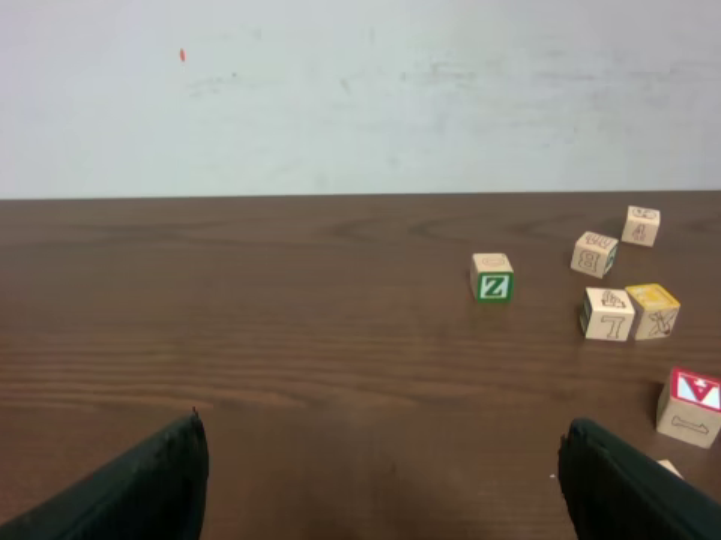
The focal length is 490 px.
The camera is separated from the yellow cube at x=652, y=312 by 346 millimeters.
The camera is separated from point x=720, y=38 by 505 millimeters.
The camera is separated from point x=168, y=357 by 363 millimeters.
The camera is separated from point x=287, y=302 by 418 millimeters.
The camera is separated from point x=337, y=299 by 420 millimeters.
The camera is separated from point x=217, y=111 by 564 millimeters.
